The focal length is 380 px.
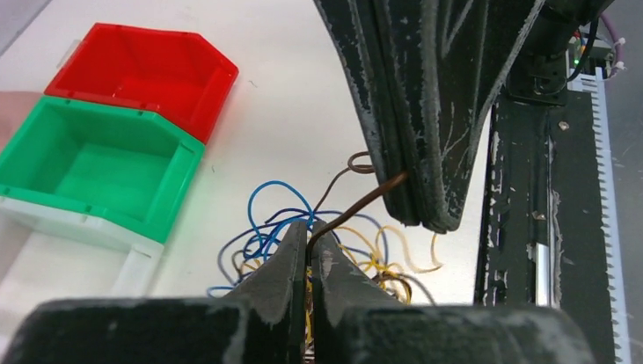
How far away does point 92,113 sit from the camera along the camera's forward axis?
40.3 cm

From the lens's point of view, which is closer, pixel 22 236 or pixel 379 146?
pixel 379 146

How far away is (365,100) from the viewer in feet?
0.249

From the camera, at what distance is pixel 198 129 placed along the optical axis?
1.398ft

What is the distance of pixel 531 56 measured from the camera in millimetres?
493

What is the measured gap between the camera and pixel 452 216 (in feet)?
0.269

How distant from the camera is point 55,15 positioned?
23.44 inches

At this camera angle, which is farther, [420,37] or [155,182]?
[155,182]

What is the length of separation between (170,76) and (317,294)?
0.500 metres

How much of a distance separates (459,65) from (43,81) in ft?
2.071

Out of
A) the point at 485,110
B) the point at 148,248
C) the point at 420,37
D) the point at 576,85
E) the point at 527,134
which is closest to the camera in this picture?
the point at 420,37

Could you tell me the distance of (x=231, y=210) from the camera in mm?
423

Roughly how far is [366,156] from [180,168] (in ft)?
0.688

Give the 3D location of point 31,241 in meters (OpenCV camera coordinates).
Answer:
(-0.322, 0.066, 0.412)

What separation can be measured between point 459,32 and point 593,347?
390 mm

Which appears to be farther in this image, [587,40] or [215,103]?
[587,40]

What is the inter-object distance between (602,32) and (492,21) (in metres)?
0.595

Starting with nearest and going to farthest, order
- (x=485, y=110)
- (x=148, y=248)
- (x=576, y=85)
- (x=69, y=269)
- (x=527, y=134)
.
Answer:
1. (x=485, y=110)
2. (x=148, y=248)
3. (x=69, y=269)
4. (x=527, y=134)
5. (x=576, y=85)

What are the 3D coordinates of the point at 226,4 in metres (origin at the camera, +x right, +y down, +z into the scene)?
(-0.149, -0.277, 0.588)

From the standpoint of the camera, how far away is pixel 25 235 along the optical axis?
40.9cm

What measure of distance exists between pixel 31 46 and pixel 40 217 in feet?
1.212

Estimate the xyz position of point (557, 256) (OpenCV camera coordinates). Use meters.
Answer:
(0.236, 0.075, 0.383)

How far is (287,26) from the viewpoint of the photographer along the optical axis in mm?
559
